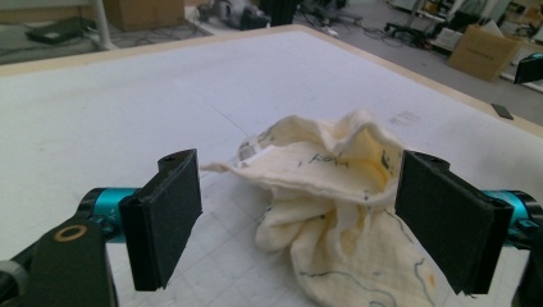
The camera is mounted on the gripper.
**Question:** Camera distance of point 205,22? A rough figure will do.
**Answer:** Approx. 237 centimetres

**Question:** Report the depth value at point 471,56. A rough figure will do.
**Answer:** Approx. 259 centimetres

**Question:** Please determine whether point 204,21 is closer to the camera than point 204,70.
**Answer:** Nope

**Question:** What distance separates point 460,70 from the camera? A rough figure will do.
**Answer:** Approx. 269 centimetres

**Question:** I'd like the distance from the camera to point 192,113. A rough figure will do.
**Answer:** Approx. 28 centimetres

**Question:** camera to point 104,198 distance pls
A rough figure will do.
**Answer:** Approx. 8 centimetres

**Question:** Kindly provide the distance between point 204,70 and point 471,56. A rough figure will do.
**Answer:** Approx. 308 centimetres

